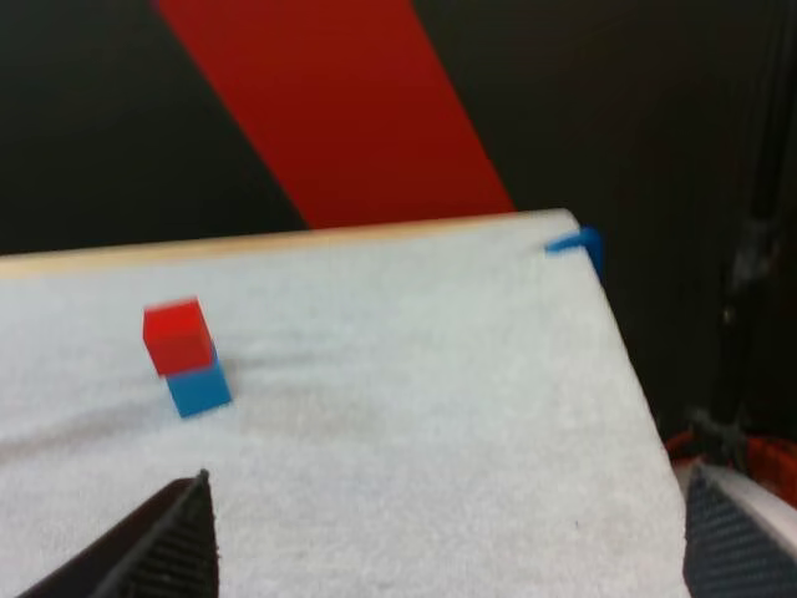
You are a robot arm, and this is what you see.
the red cube at (178, 341) grip opening (mm): 42
the blue cube at (197, 391) depth (mm): 568
range the red cube at (178, 341) to the blue cube at (197, 391) (mm): 50
